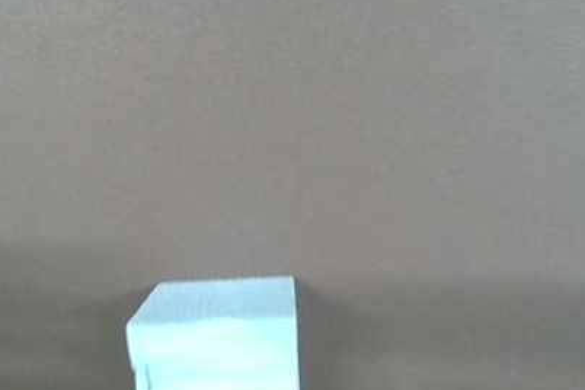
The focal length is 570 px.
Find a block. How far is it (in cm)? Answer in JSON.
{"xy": [221, 386], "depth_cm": 18.7}
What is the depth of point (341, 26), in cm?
22.2
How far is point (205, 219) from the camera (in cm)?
23.7
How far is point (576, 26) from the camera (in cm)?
22.0
